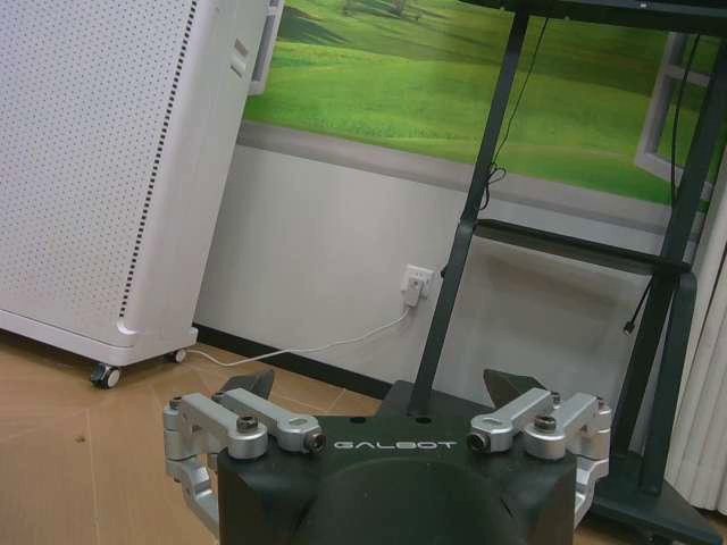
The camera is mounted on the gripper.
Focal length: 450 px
Which is the more faraway one, the point at x=619, y=384 or the point at x=160, y=502?
A: the point at x=619, y=384 B: the point at x=160, y=502
A: the point at x=619, y=384
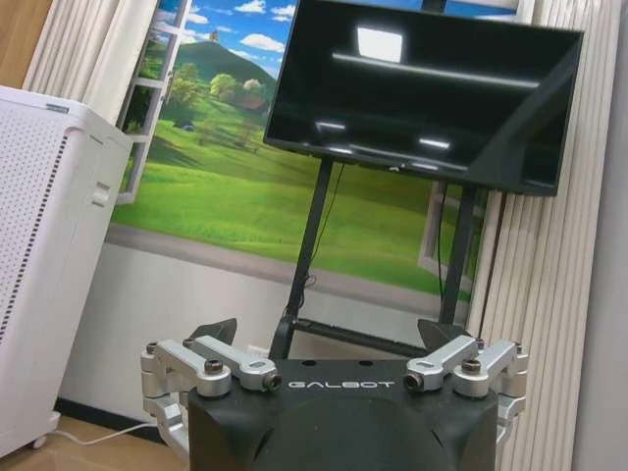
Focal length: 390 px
Which is the more faraway one, the point at x=425, y=277 or the point at x=454, y=111?
A: the point at x=425, y=277 B: the point at x=454, y=111
A: the point at x=425, y=277
